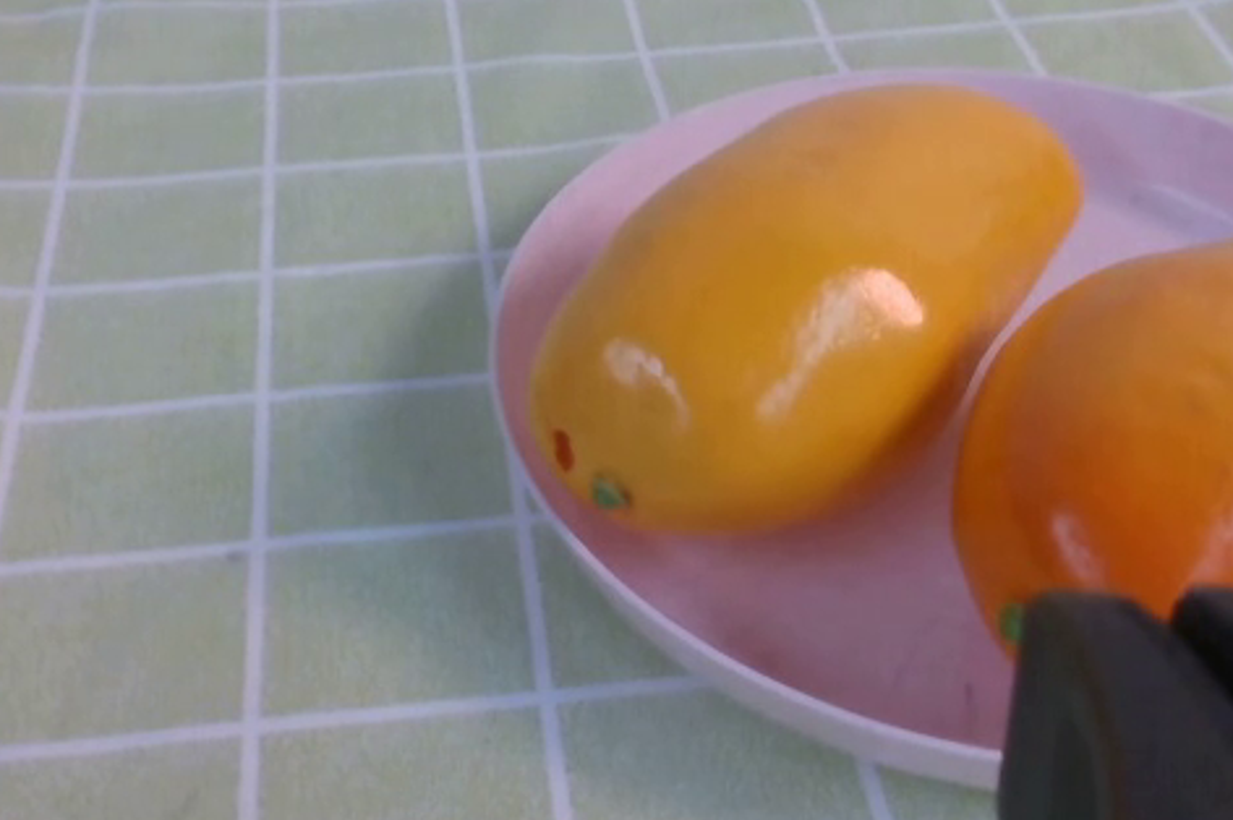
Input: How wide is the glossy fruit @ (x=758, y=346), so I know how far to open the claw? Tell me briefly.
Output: Probably around 2.3 in.
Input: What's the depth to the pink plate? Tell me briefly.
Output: Roughly 10.5 in.
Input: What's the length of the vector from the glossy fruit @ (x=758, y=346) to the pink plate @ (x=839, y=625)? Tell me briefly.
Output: About 2.1 in, straight-line.
